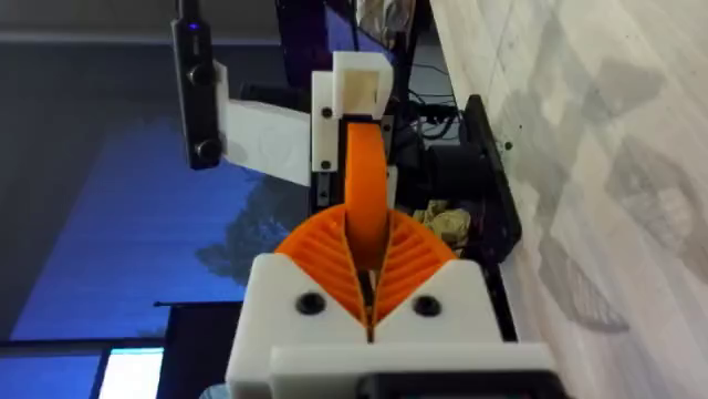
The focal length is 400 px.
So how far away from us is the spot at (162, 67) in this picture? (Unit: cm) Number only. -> 305.4
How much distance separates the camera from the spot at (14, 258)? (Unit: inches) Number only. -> 87.1
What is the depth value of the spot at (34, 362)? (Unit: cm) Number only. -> 194.7
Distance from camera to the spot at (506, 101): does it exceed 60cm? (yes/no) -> no
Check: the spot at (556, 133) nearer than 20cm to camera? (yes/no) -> no
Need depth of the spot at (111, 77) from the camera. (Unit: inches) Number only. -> 116.6
